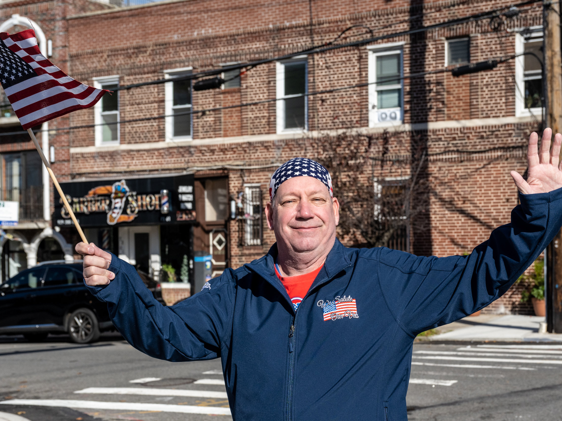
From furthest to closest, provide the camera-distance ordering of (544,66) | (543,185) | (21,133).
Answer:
(21,133) → (544,66) → (543,185)

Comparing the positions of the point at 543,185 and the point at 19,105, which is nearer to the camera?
the point at 543,185

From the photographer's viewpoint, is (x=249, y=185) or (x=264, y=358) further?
(x=249, y=185)

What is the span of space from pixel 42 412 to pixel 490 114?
1344 cm

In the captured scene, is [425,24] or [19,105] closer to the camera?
[19,105]

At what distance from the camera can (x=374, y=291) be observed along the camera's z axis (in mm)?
2818

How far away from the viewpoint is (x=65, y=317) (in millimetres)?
15053

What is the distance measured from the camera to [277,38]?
65.8 ft

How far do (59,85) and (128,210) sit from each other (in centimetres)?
1778

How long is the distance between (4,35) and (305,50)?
1259 centimetres

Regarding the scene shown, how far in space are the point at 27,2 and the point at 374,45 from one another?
1223cm

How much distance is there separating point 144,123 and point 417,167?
8.72 metres

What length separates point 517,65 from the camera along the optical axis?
17.6 m

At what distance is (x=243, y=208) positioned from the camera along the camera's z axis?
2039 cm

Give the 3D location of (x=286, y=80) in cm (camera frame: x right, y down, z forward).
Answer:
(16, -376, 2033)

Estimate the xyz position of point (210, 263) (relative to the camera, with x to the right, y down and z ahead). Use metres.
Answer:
(-1.99, 1.50, 19.79)

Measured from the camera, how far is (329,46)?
1963 centimetres

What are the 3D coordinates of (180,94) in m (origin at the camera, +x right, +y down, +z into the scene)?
(-3.10, -3.56, 21.63)

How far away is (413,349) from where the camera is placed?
13565 millimetres

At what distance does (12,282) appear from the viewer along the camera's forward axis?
15821mm

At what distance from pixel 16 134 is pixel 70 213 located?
22.5m

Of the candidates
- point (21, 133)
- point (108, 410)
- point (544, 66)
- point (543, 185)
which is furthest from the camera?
point (21, 133)

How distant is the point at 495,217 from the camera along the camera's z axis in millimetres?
17677
